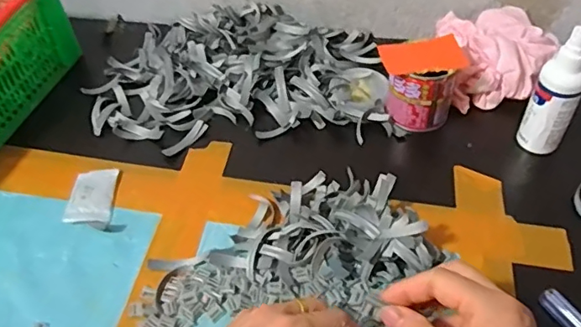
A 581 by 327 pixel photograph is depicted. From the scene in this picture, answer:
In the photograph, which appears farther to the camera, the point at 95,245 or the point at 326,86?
the point at 326,86

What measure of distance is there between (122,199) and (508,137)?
0.388m

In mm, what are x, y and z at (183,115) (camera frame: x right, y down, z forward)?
(-117, -53, 572)

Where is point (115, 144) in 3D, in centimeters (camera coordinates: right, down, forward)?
(-18.4, -2.0, 55.3)

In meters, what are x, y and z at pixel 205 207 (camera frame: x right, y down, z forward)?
(-0.079, 0.041, 0.484)

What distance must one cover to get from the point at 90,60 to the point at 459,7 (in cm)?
47.1

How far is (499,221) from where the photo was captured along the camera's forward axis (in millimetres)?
463

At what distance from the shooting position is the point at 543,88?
0.467 m

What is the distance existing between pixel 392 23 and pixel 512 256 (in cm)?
32.9

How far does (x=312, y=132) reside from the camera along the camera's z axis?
552 millimetres

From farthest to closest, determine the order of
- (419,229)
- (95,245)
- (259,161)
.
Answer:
(259,161) → (95,245) → (419,229)

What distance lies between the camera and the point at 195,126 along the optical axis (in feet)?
1.829

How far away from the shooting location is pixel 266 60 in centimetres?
58.3

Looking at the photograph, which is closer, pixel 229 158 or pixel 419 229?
pixel 419 229

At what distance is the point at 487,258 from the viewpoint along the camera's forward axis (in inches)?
17.23

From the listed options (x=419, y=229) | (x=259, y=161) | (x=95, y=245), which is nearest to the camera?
(x=419, y=229)

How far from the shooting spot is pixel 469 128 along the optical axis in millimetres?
546

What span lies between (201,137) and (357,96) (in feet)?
0.564

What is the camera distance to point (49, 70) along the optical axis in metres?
0.614

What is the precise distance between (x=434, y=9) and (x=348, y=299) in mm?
381

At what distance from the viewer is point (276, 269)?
426 mm

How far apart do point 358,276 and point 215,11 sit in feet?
1.259

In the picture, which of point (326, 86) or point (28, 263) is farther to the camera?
point (326, 86)
